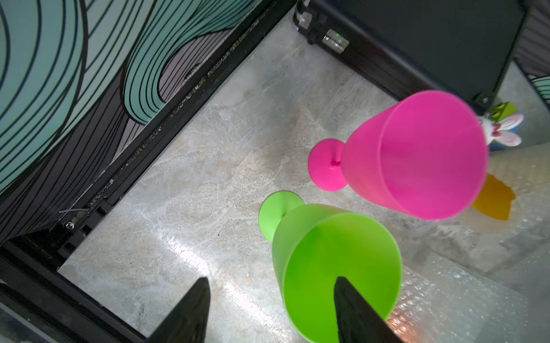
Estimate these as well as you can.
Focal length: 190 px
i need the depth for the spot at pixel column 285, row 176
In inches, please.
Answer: 11.2 inches
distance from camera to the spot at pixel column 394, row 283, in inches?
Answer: 5.3 inches
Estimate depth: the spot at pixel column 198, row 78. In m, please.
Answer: 0.288 metres
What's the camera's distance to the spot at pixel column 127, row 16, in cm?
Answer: 16.5 centimetres
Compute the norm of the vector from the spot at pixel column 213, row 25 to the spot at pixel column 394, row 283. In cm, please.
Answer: 33.1 centimetres
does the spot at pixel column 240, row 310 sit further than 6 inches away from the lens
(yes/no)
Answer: yes
